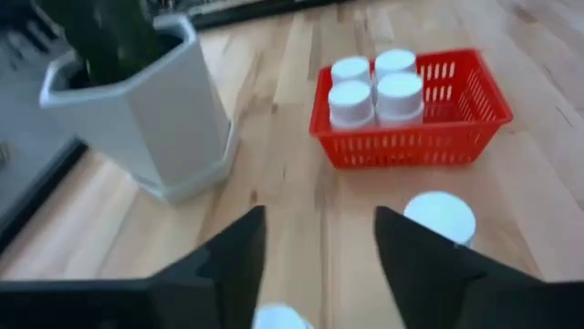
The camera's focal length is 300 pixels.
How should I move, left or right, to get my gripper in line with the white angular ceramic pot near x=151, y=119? left
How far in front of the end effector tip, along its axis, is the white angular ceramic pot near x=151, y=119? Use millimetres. 152 millimetres
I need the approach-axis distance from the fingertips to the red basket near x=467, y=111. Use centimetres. 20.0 centimetres
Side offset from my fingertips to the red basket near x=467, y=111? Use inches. right: 6.4 inches
